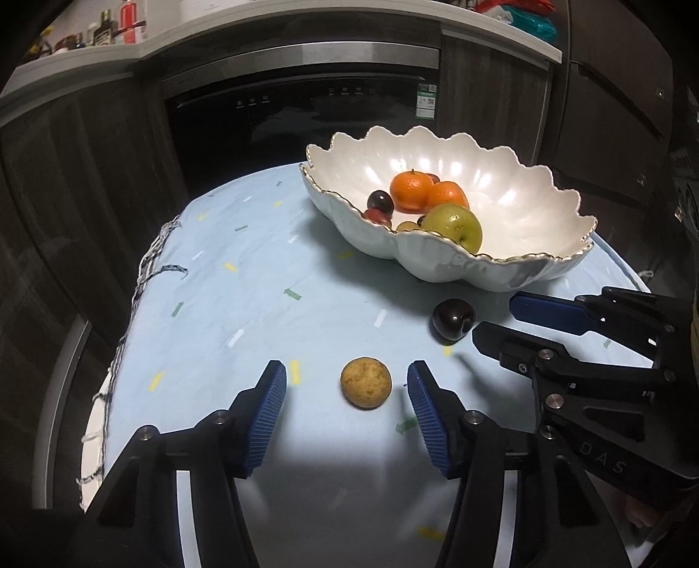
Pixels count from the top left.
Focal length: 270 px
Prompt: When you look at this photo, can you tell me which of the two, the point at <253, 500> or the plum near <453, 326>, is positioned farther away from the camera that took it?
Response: plum near <453, 326>

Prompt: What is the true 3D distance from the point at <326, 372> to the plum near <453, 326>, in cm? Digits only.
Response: 8.0

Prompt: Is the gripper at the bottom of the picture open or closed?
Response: It is open.

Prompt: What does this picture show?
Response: A gripper is held over a small round tan item on a table with a light blue cloth, near a dark round fruit, a second gripper and a white scalloped bowl of fruit.

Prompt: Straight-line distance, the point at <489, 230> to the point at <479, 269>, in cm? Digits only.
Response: 13.4

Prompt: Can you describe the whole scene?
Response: A table covered with a light blue cloth with small coloured dashes stands in a kitchen with dark wood-look cabinets and a black built-in appliance. On it are a white scalloped bowl holding orange, green and dark fruit, plus a dark round fruit and a small tan round item lying on the cloth. One black gripper with blue pads reaches in from the bottom, and another comes in from the right.

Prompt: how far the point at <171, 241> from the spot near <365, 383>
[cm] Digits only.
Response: 25.1

